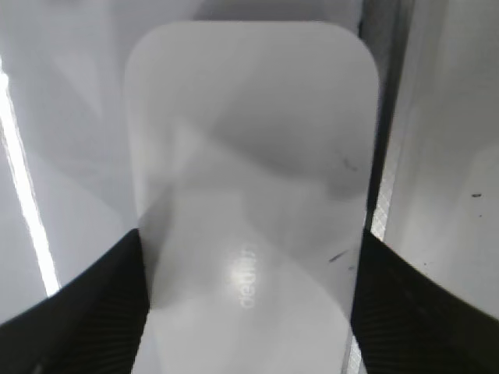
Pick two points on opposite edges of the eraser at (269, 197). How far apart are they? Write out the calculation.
Real size ≈ 6.3 cm
Edge pixels: (136, 197), (366, 197)
Size in pixels = 366 - 136 = 230 px
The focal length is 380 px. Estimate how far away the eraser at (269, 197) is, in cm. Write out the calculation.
Distance from the camera = focal length × real size / size in pixels = 380 × 6.3 / 230 = 10.4 cm
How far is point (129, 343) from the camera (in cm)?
9.7
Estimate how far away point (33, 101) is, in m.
0.117
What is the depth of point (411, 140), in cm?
13.3
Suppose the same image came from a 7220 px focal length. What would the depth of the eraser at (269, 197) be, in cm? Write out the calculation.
Distance from the camera = focal length × real size / size in pixels = 7220 × 6.3 / 230 = 197.8 cm
